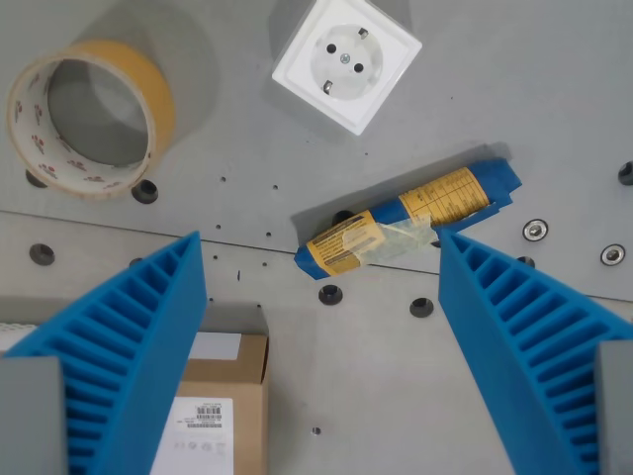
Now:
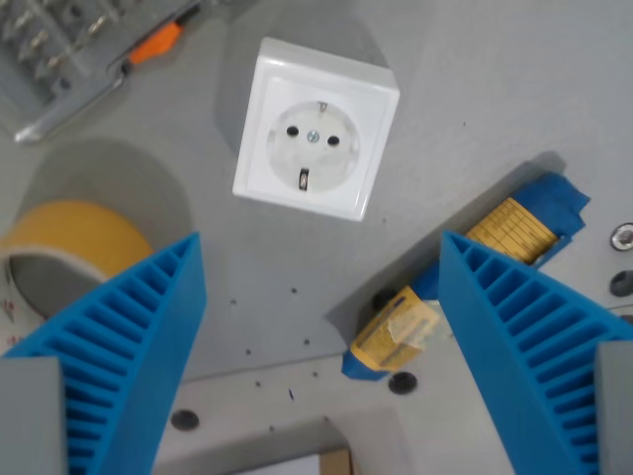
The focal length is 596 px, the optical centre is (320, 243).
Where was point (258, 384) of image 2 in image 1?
[215, 258]
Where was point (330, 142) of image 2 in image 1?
[356, 68]
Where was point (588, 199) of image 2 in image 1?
[520, 184]
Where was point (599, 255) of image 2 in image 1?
[513, 237]
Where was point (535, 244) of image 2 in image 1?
[473, 204]
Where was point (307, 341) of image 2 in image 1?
[269, 233]
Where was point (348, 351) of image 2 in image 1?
[303, 247]
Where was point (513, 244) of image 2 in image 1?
[457, 199]
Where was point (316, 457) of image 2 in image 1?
[240, 336]
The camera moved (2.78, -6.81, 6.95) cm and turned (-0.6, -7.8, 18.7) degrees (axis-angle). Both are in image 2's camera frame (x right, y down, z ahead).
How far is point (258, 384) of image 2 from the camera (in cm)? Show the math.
Match in image 1: (215, 258)
Lens distortion: small
With the camera's turn undone = (215, 258) rotated by (0.6, 7.8, -18.7) degrees = (305, 271)
Parallax in y = 271 - 384 = -113 px
Pixels from centre = 271 - 243 = 28 px
Depth = (focal length × move down - pixels from centre × move ahead) / parallax = (596 × (-6.81) - 28 × 6.95) / (-113) = (-4058.76 - 194.6) / (-113) = -4253.36 / (-113) = 37.6 cm
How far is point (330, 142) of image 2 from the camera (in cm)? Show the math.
Match in image 1: (356, 68)
Lens distortion: small
With the camera's turn undone = (356, 68) rotated by (0.6, 7.8, -18.7) degrees = (377, 44)
Parallax in y = 44 - 142 = -98 px
Pixels from centre = 44 - 243 = -199 px
Depth = (focal length × move down - pixels from centre × move ahead) / parallax = (596 × (-6.81) - (-199) × 6.95) / (-98) = (-4058.76 - (-1383.05)) / (-98) = -2675.71 / (-98) = 27.3 cm
